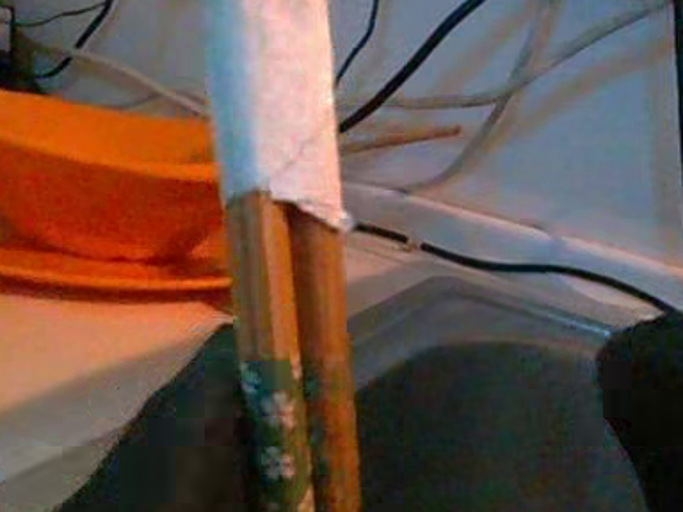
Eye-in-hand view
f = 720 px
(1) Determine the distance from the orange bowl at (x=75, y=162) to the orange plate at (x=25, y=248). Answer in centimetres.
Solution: Roughly 7.4 cm.
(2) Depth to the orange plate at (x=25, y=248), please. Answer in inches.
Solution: Maybe 13.7 in.
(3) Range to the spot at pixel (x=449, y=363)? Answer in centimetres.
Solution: 35.6 cm, roughly.
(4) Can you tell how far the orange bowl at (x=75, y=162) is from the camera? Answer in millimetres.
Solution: I'd estimate 298 mm.
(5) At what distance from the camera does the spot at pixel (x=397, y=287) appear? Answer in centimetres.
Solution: 41.8 cm or so.
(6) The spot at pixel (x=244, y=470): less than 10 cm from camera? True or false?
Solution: true
